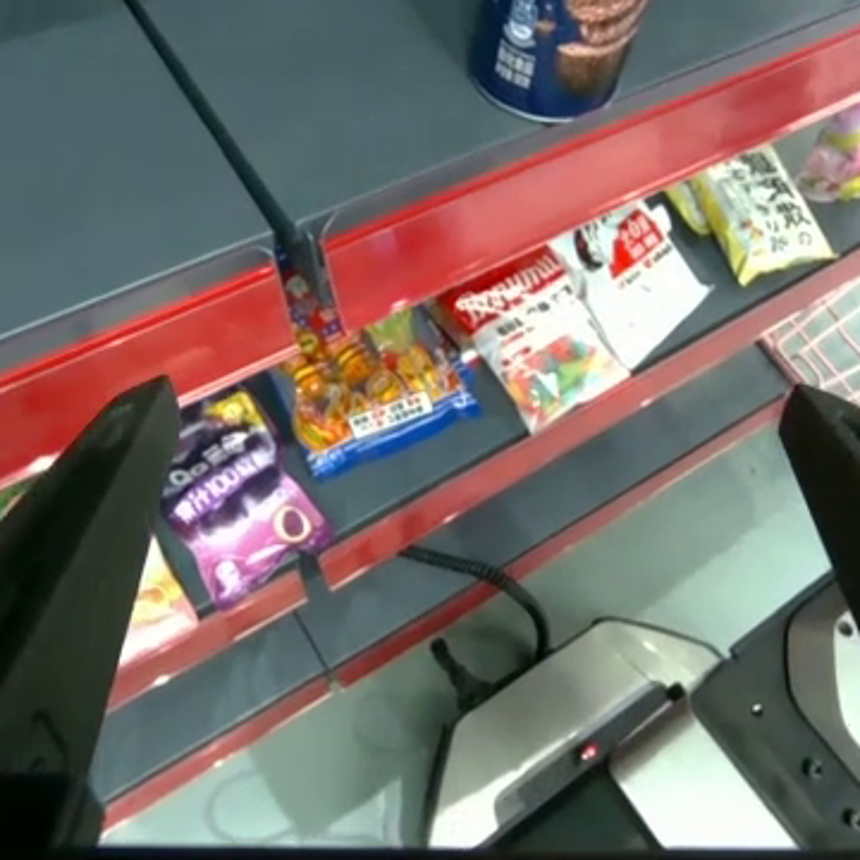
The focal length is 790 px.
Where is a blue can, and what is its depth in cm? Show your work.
Position in the image: (553, 44)
Endpoints: (471, 60), (622, 60)
Span in pixels = 622 - 471 = 151 px
Physical span ≈ 6.0 cm
Depth = focal length * physical span / span in pixels = 790 * 6.0 / 151 = 31.4 cm
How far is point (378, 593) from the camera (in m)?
1.068
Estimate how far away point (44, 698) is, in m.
0.082
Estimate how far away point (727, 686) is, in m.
0.385
